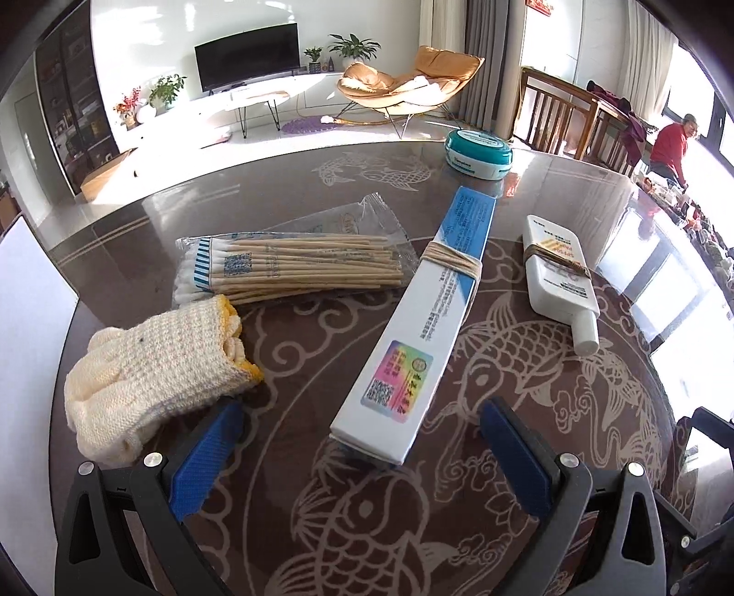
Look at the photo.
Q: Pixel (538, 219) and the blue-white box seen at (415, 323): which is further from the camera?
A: pixel (538, 219)
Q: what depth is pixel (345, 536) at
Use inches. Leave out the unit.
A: 3.5
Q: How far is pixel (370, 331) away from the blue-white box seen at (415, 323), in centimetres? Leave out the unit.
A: 5.1
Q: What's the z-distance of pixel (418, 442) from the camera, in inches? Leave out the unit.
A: 4.4
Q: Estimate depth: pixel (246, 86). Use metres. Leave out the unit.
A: 1.588
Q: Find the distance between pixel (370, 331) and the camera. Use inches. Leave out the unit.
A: 5.7
